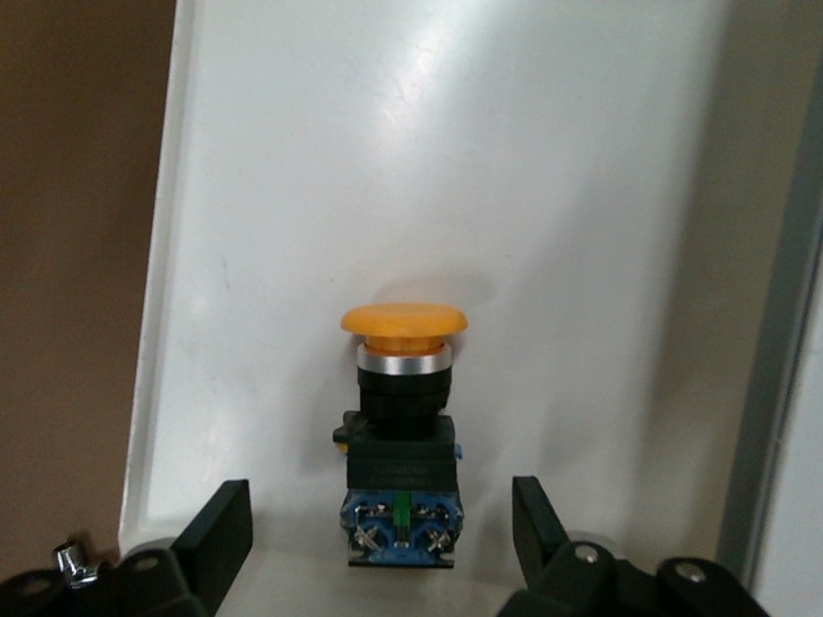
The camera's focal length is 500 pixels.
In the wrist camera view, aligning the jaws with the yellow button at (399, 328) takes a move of 6 mm right and 55 mm up.
